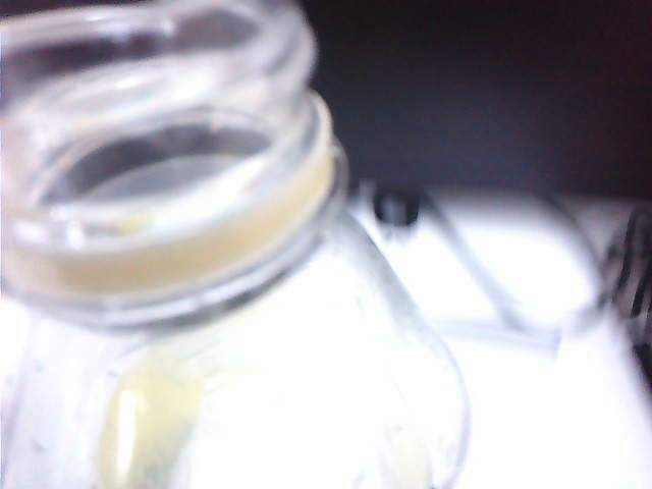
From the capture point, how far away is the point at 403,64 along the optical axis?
0.770 feet

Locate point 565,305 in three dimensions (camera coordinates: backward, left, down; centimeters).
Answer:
(-34.3, -17.2, 4.6)

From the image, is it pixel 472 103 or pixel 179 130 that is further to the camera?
pixel 179 130

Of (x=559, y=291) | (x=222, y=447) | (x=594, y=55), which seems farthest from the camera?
(x=559, y=291)

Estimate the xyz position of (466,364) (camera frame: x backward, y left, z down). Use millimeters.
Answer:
(-306, -88, 80)

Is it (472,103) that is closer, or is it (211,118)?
(472,103)

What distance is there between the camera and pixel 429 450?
0.890ft

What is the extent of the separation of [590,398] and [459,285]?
0.361ft

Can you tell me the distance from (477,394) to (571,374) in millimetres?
67

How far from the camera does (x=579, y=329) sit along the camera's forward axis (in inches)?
12.95

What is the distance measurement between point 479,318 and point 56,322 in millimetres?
299

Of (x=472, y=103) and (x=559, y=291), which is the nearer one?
(x=472, y=103)

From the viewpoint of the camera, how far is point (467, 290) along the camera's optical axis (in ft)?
1.14

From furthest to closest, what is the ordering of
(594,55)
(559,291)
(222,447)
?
(559,291), (222,447), (594,55)

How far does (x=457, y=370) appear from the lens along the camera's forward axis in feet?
0.99

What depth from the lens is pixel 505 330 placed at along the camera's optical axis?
0.32 metres

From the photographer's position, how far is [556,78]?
0.707 ft

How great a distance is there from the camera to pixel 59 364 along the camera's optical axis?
30.8 centimetres

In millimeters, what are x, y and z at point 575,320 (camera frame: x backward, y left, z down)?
(-334, -174, 55)

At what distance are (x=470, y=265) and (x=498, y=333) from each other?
0.07 m

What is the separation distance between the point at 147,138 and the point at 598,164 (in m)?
0.29

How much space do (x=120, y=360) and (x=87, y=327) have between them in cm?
4.4

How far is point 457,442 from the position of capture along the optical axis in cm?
27.1
